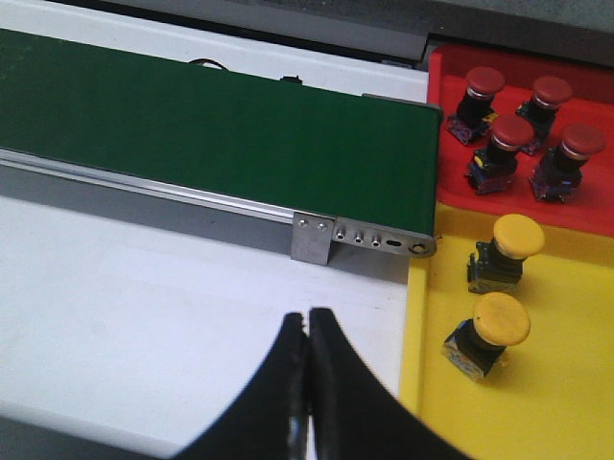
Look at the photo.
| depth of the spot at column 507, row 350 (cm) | 39 |
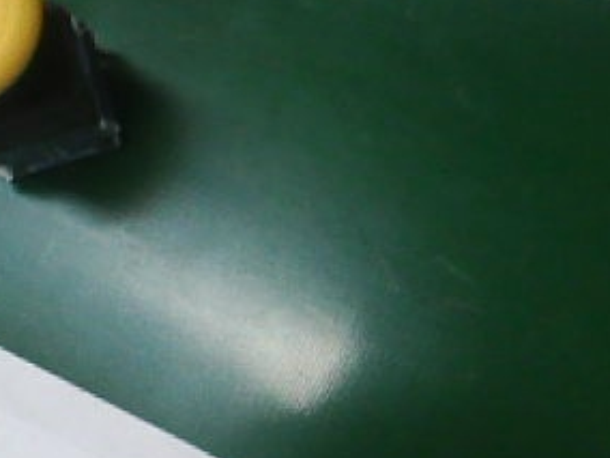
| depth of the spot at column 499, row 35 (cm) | 27 |
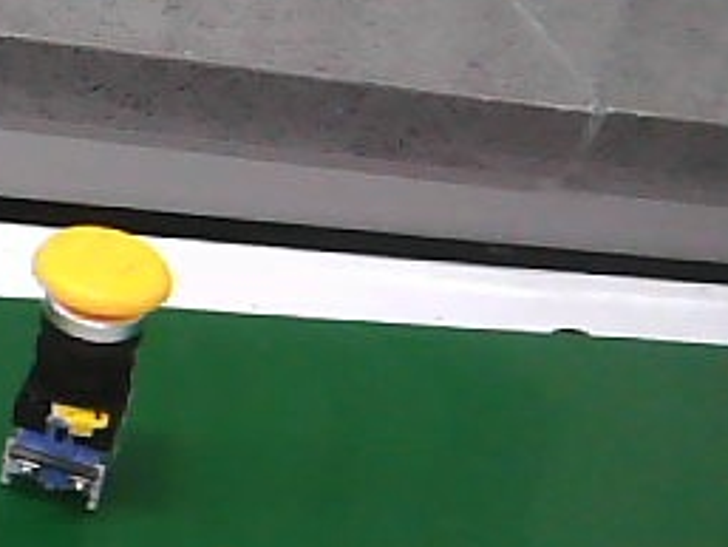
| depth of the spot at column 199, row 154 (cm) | 65 |
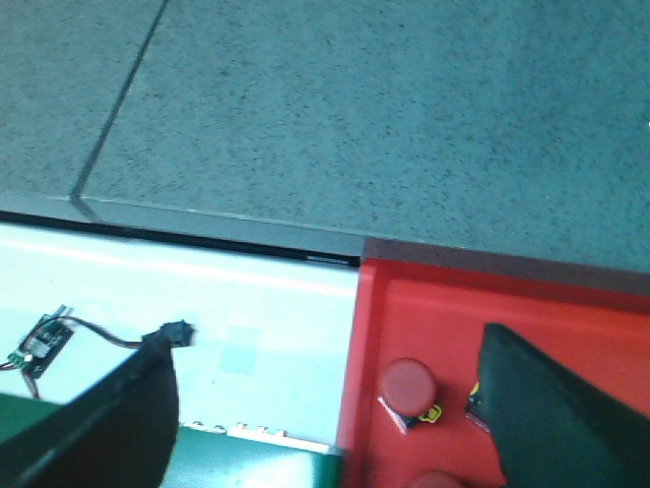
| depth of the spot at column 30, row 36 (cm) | 50 |
